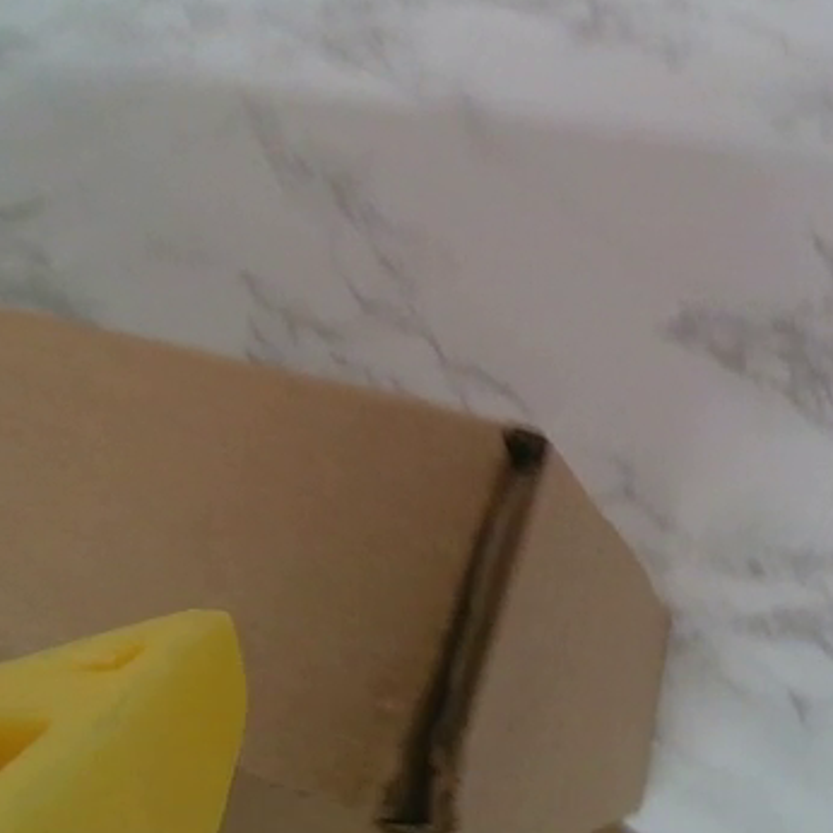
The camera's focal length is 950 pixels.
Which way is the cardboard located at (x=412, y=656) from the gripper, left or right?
left
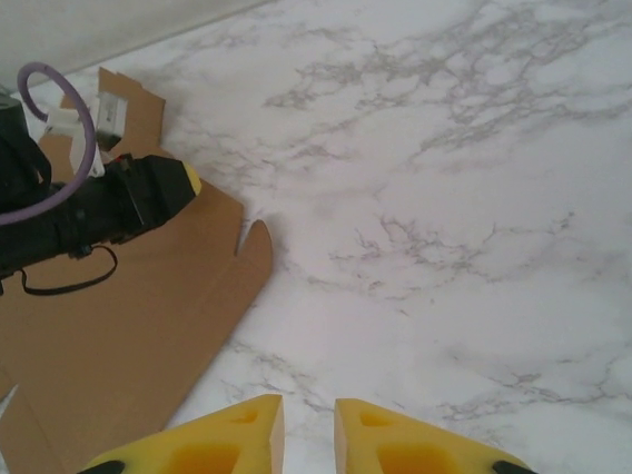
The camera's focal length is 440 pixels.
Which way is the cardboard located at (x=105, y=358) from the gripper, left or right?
left
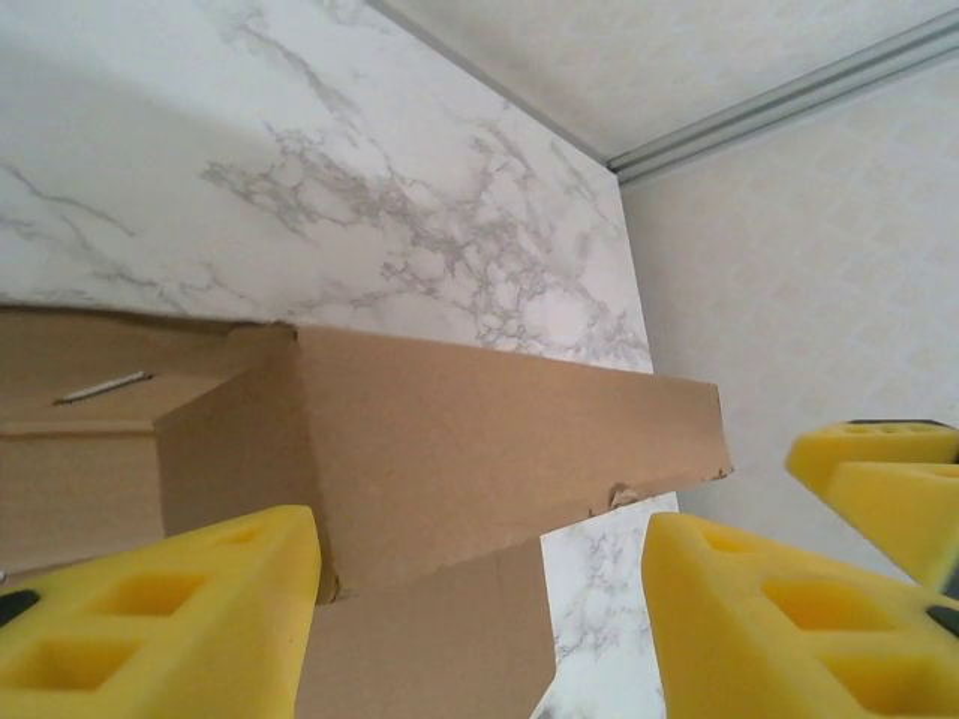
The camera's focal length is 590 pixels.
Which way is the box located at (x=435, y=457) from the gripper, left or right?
left
